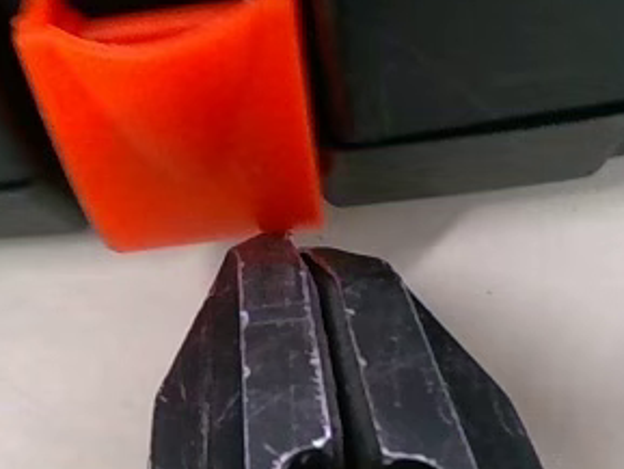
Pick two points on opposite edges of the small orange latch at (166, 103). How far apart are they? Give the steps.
Actual size ~ 2.3 cm
Endpoints: (47, 121), (305, 83)
Apparent size = sqrt((305 - 47)**2 + (121 - 83)**2) = 261 px
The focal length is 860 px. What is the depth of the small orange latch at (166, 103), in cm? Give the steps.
Distance = focal length * actual size / apparent size = 860 * 2.3 / 261 = 7.6 cm
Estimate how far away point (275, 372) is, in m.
0.069
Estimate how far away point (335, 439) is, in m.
0.064
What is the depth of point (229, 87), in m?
0.074
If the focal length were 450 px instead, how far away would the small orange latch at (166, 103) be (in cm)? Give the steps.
Distance = focal length * actual size / apparent size = 450 * 2.3 / 261 = 4.0 cm
